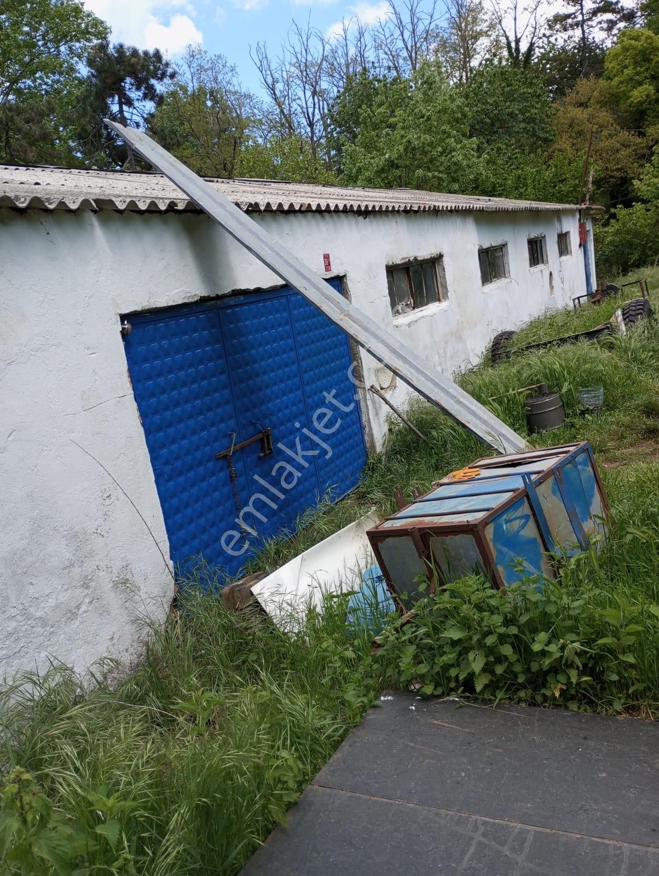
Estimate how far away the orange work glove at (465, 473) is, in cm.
471.5
